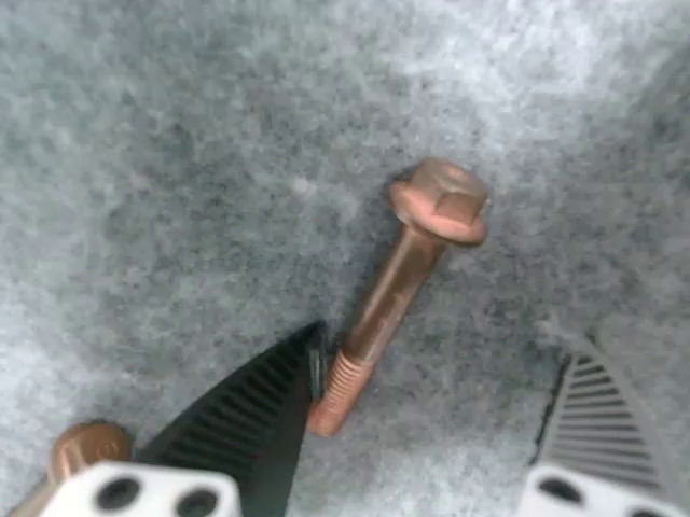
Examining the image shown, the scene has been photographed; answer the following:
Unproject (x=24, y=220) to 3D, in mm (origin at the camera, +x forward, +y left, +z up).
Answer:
(112, 74, 9)

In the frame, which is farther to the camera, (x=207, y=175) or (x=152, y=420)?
(x=152, y=420)

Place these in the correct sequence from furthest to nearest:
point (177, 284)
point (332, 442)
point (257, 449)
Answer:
1. point (332, 442)
2. point (177, 284)
3. point (257, 449)

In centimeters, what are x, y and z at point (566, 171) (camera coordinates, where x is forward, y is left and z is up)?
(10.2, -4.6, 1.8)

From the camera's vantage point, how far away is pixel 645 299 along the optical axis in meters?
0.113

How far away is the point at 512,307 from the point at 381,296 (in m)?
0.033

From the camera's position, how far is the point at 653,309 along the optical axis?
114mm

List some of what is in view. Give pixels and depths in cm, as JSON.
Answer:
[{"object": "bolt", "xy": [410, 292], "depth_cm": 10.7}]

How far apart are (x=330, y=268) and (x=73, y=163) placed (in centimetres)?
6.1

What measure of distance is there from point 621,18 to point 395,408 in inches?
4.04

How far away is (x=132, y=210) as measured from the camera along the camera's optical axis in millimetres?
110

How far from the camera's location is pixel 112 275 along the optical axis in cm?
11.8

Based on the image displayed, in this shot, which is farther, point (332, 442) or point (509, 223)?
point (332, 442)

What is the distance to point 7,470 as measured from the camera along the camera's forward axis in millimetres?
146

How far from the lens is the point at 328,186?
0.106 metres

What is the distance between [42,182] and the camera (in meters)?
0.108

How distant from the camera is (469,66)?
94mm

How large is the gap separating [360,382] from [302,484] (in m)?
0.049
